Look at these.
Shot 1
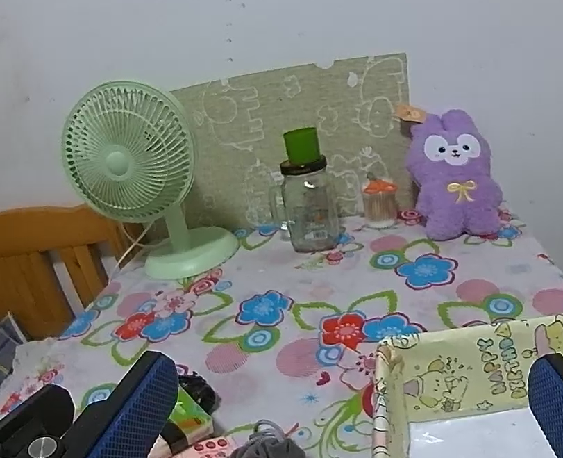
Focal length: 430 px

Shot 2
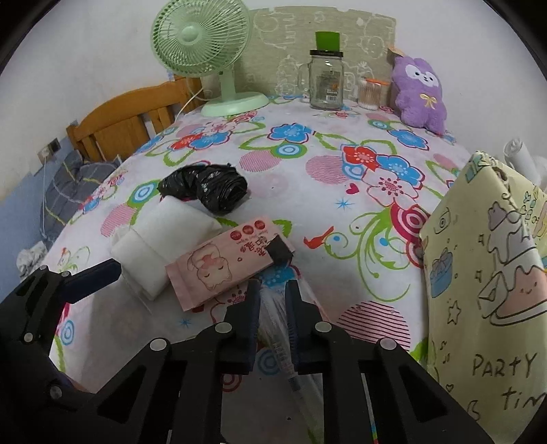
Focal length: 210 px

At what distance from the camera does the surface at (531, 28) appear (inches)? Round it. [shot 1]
Estimated at 23 inches.
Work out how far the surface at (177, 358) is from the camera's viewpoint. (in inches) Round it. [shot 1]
Close to 19 inches.
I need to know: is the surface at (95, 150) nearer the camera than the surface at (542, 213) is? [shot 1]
Yes
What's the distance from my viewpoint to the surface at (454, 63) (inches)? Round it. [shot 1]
25 inches or so.
